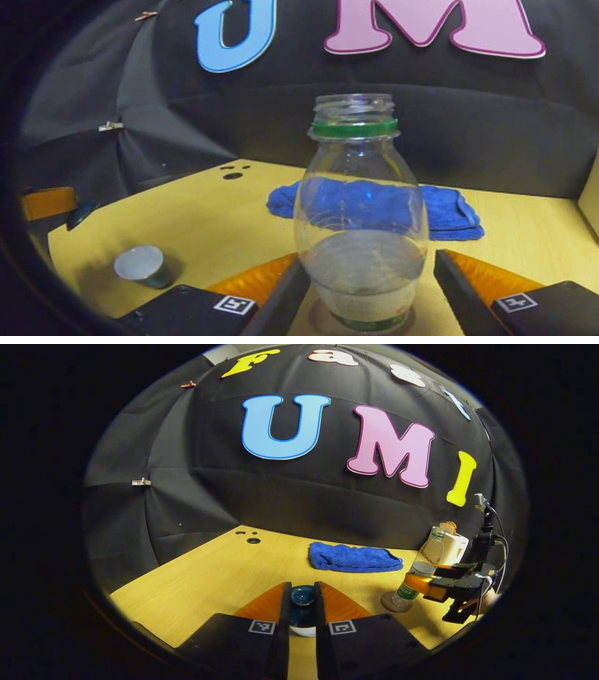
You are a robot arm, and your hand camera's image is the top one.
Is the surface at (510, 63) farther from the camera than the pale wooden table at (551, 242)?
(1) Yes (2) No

1

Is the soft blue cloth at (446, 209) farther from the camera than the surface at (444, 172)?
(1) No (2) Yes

1

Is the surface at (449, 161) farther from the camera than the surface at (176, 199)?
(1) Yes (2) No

2

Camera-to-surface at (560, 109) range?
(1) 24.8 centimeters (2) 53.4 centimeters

1

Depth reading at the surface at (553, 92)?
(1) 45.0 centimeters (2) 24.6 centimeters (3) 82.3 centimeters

2

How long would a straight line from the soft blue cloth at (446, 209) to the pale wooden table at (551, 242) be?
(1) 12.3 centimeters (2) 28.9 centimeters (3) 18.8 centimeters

3

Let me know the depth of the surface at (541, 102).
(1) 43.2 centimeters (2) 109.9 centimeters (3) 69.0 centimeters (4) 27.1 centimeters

4

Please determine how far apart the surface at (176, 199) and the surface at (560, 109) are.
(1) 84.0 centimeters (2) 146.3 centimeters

1

